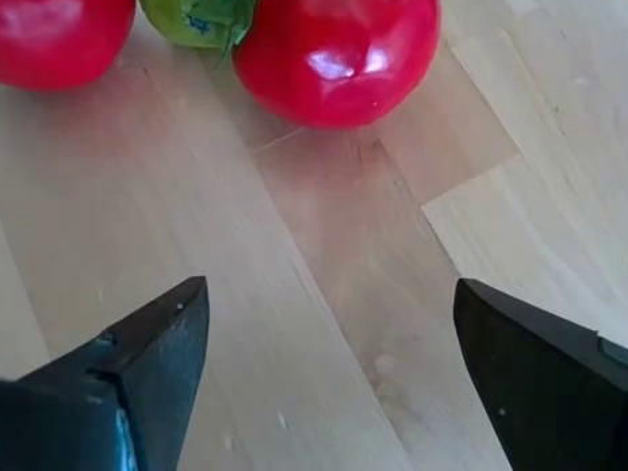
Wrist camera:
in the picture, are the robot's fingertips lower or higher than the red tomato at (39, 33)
lower
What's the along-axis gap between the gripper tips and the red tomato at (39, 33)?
49 millimeters
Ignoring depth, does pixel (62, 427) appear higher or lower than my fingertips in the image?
lower
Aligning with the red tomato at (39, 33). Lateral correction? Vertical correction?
left by 88 millimeters; up by 64 millimeters
